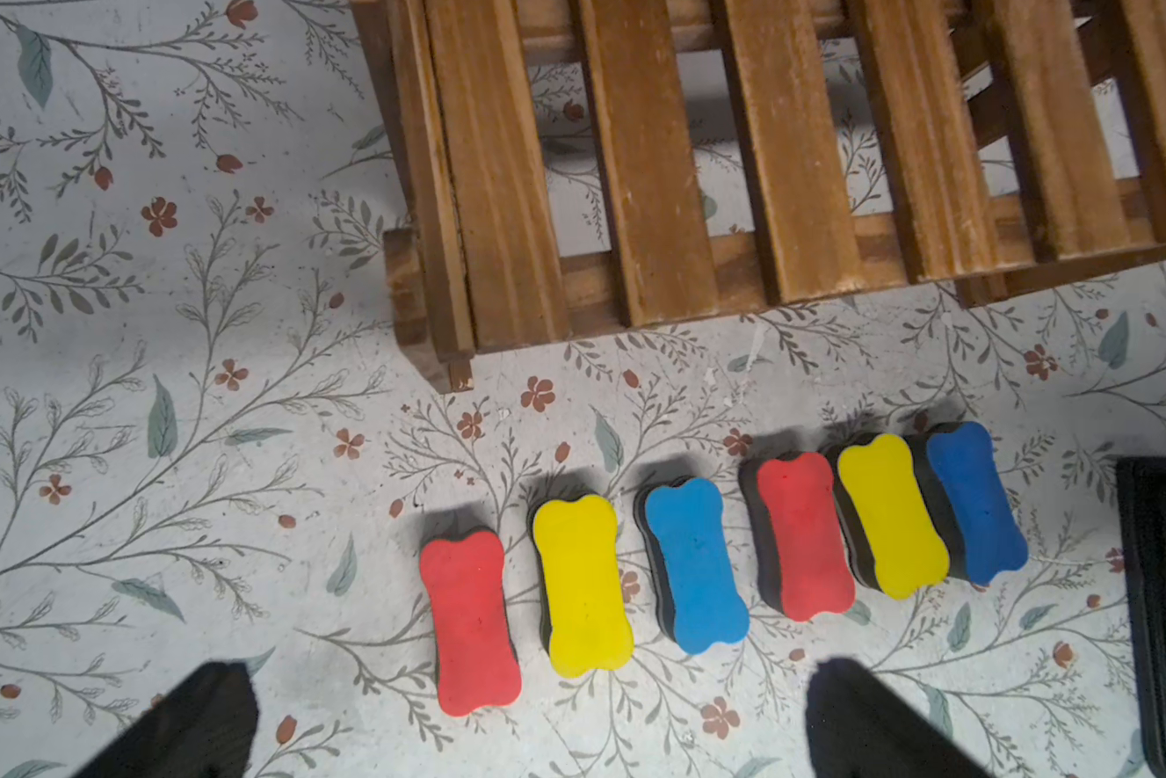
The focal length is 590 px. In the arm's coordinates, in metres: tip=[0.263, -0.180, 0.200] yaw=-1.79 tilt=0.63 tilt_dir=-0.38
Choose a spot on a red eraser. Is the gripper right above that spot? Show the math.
Red eraser: at (459, 563)
Going straight down, the gripper lands at: (477, 540)
Offset right in the image ~ -0.007 m
Offset up in the image ~ -0.009 m
Image right, in the arm's axes = (cos(yaw), sin(yaw)) = (cos(-1.79), sin(-1.79)) = (-0.217, -0.976)
Image up, in the arm's axes = (-sin(yaw), cos(yaw)) = (0.976, -0.217)
Move = offset right * image right + offset up * image up = -0.007 * (-0.217, -0.976) + (-0.009) * (0.976, -0.217) = (-0.007, 0.009) m
New position = tip + move = (0.263, -0.180) + (-0.007, 0.009) = (0.256, -0.171) m
Length of the move = sqrt((-0.007)**2 + 0.009**2) = 0.011 m
Lined up (within 0.02 m)? 0.011 < 0.02, so yes
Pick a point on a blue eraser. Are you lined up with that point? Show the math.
Blue eraser: at (706, 614)
Going straight down, the gripper lands at: (477, 540)
Offset right in the image ~ 0.103 m
Offset up in the image ~ -0.032 m
Image right, in the arm's axes = (cos(yaw), sin(yaw)) = (cos(-1.79), sin(-1.79)) = (-0.217, -0.976)
Image up, in the arm's axes = (-sin(yaw), cos(yaw)) = (0.976, -0.217)
Move = offset right * image right + offset up * image up = 0.103 * (-0.217, -0.976) + (-0.032) * (0.976, -0.217) = (-0.054, -0.094) m
New position = tip + move = (0.263, -0.180) + (-0.054, -0.094) = (0.209, -0.274) m
Length of the move = sqrt((-0.054)**2 + (-0.094)**2) = 0.108 m
Lined up (within 0.02 m)? 0.108 >= 0.02, so no
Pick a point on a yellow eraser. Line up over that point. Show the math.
Yellow eraser: at (588, 632)
Going straight down, the gripper lands at: (477, 540)
Offset right in the image ~ 0.048 m
Offset up in the image ~ -0.037 m
Image right, in the arm's axes = (cos(yaw), sin(yaw)) = (cos(-1.79), sin(-1.79)) = (-0.217, -0.976)
Image up, in the arm's axes = (-sin(yaw), cos(yaw)) = (0.976, -0.217)
Move = offset right * image right + offset up * image up = 0.048 * (-0.217, -0.976) + (-0.037) * (0.976, -0.217) = (-0.047, -0.039) m
New position = tip + move = (0.263, -0.180) + (-0.047, -0.039) = (0.216, -0.219) m
Length of the move = sqrt((-0.047)**2 + (-0.039)**2) = 0.061 m
Lined up already (within 0.02 m)? 0.061 >= 0.02, so no
